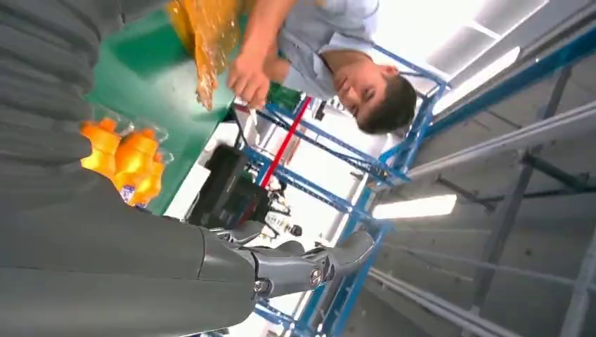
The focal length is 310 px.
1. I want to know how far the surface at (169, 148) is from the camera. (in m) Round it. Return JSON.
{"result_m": 0.70}
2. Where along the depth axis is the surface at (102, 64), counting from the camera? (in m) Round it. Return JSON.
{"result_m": 0.39}
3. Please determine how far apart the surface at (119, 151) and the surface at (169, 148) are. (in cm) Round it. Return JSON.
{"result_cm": 23}
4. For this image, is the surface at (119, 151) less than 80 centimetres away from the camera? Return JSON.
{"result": true}
